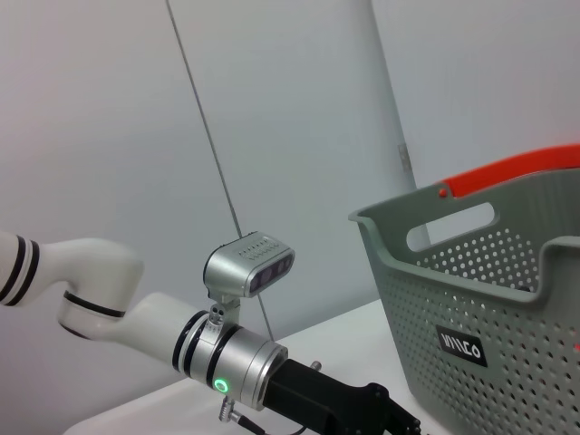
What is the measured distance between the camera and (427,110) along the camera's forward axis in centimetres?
80.3

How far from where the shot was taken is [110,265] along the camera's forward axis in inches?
19.43

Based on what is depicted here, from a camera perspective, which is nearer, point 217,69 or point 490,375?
point 490,375

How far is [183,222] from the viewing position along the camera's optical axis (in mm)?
811

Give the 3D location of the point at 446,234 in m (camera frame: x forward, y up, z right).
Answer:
(0.880, -0.022, 0.241)

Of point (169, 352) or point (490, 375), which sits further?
point (169, 352)

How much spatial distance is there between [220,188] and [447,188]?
35.9 cm

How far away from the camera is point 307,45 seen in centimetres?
84.1

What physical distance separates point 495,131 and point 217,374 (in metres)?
0.460

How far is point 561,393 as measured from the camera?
33.0 cm

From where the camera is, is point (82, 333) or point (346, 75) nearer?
point (82, 333)

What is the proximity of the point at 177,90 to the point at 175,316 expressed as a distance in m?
0.416

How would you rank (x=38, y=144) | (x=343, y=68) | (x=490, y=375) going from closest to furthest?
(x=490, y=375)
(x=38, y=144)
(x=343, y=68)

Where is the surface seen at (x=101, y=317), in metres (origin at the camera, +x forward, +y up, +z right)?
(0.489, -0.086, -0.171)

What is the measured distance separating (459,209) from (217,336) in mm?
297

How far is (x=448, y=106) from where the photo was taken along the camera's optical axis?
75.9 cm

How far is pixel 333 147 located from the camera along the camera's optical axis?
0.871 m

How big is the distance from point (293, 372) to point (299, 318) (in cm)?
42.5

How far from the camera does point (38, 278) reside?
1.546 ft

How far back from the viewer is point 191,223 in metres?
0.815

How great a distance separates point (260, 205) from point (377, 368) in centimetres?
31.5

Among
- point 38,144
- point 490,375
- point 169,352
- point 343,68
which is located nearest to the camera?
point 490,375

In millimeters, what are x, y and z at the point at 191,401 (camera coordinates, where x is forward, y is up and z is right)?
(718, -236, -135)
